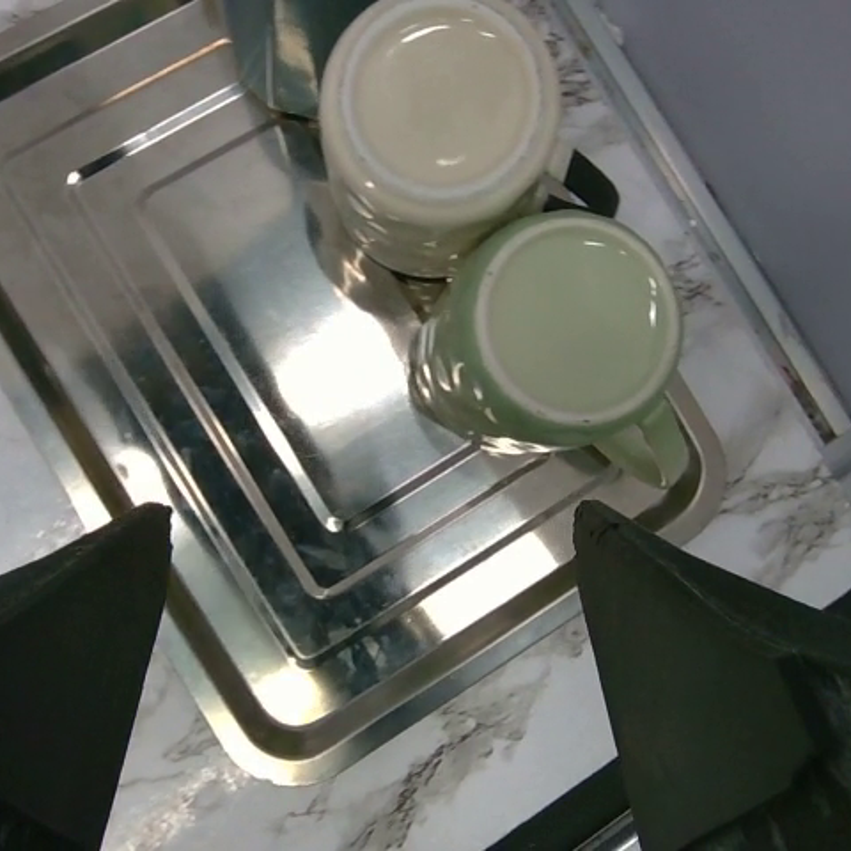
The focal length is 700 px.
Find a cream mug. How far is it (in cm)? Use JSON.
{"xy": [438, 96], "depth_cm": 23.3}
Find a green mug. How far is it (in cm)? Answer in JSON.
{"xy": [548, 346], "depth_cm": 23.3}
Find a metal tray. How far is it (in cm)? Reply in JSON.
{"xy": [132, 238], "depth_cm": 31.0}
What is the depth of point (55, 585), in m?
0.100
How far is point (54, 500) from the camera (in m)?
0.303
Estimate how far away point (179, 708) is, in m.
0.304
